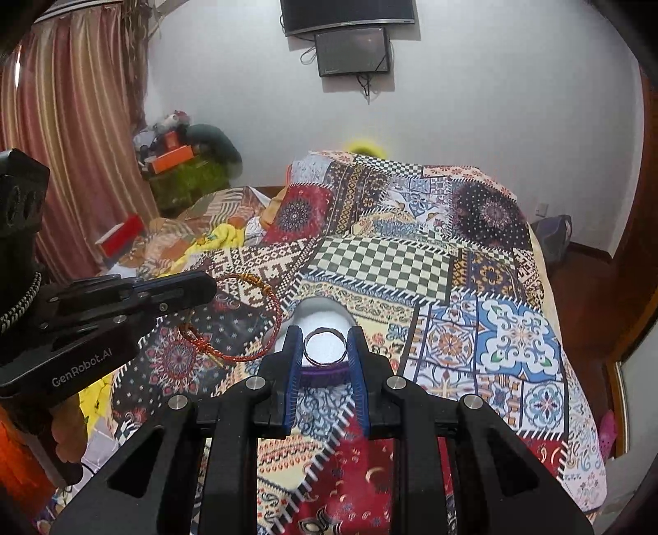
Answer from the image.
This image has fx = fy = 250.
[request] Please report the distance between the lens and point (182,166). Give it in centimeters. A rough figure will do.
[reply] 135
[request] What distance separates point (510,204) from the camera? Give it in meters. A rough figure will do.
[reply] 0.59
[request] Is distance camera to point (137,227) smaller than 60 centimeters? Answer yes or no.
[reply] no
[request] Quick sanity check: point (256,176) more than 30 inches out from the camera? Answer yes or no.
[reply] yes
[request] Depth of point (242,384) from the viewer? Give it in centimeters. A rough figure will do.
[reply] 8
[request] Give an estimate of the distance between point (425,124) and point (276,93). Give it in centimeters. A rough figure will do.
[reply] 91
